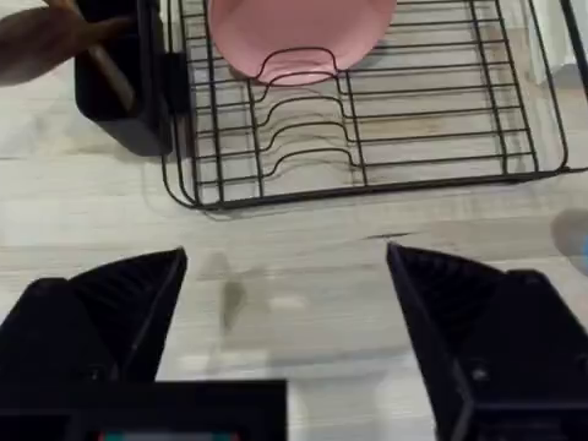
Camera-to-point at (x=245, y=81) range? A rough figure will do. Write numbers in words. Four hundred ninety-one millimetres
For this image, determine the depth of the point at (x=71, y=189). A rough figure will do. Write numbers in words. Four hundred forty-nine millimetres
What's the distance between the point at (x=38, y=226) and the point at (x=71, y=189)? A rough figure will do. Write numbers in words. Forty-eight millimetres
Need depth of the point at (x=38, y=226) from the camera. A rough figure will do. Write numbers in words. Four hundred thirty-eight millimetres
